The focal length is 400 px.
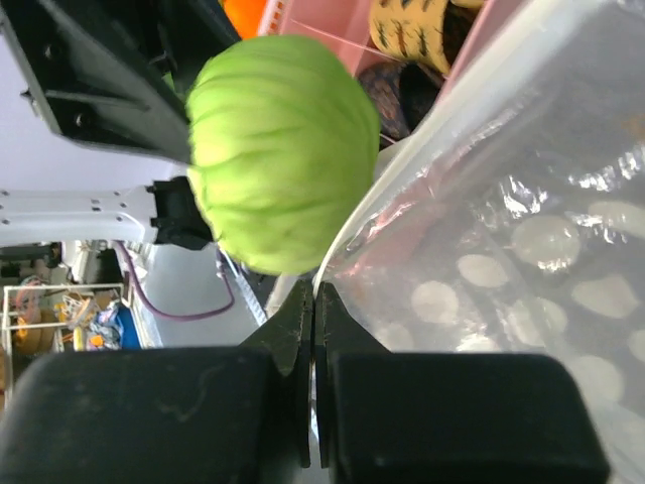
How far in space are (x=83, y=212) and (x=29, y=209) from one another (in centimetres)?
5.0

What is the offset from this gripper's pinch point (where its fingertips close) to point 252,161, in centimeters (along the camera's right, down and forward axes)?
(-2.2, -4.5, -1.5)

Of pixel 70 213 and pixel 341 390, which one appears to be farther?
pixel 70 213

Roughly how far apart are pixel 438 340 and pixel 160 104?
287 millimetres

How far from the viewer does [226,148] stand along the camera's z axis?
0.14 meters

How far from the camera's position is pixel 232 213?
14.1 centimetres

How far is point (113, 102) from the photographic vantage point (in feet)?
0.54

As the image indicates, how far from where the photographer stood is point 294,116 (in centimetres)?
13.2

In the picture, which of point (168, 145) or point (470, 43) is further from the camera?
point (470, 43)

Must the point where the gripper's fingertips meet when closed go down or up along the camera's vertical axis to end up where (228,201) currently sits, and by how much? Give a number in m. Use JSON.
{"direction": "up", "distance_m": 0.032}

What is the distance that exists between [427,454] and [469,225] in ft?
1.01

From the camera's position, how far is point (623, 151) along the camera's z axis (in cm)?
26.4

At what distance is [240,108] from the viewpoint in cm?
13.4

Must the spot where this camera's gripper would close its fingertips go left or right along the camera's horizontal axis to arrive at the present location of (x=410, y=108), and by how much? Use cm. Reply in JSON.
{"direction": "right", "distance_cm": 6.9}

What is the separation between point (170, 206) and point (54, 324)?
12.524ft

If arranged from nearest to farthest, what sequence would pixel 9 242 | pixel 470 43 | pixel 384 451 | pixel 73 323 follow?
1. pixel 384 451
2. pixel 470 43
3. pixel 9 242
4. pixel 73 323

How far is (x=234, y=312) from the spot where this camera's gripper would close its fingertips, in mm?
517

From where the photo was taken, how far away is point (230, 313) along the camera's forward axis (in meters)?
0.65

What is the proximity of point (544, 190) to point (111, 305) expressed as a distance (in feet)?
11.58

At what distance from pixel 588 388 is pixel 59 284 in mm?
4285

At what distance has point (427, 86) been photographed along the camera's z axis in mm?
294

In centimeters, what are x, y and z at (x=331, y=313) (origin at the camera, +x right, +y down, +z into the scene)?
(0.2, 1.9, 10.5)

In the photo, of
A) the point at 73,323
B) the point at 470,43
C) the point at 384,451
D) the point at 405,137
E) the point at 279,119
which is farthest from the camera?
the point at 73,323

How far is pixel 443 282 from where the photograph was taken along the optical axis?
33.1 centimetres

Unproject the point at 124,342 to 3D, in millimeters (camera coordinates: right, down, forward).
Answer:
(-1537, 775, 3017)

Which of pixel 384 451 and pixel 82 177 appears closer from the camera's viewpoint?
pixel 384 451

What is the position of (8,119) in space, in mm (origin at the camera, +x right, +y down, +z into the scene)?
(-502, -194, 621)
